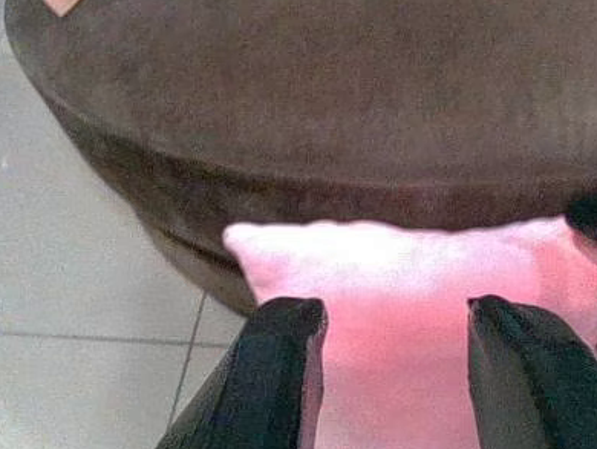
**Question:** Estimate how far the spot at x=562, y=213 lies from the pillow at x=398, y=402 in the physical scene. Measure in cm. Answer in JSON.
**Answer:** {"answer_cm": 16}

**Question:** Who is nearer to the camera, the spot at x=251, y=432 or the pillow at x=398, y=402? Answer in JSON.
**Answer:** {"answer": "spot at x=251, y=432"}

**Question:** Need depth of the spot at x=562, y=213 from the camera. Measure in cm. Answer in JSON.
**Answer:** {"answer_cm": 38}

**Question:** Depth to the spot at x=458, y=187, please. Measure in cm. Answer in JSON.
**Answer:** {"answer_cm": 38}

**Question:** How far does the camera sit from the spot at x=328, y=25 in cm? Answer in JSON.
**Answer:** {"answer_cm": 41}

